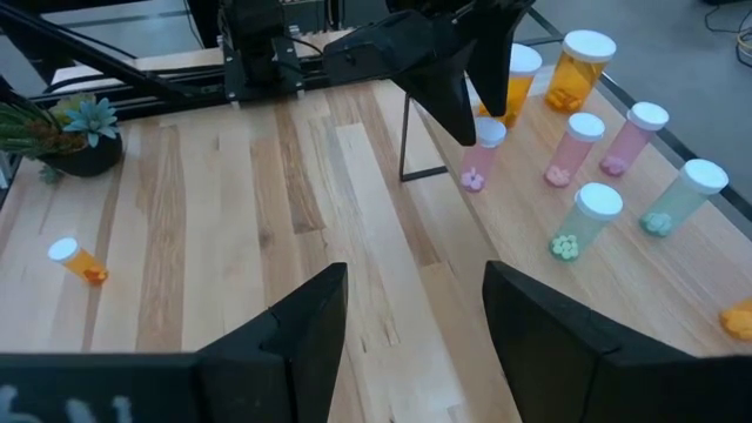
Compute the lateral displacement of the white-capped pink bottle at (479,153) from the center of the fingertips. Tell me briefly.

Roughly 6.4 cm to the right for the white-capped pink bottle at (479,153).

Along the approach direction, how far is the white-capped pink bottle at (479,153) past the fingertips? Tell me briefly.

About 19.3 cm.

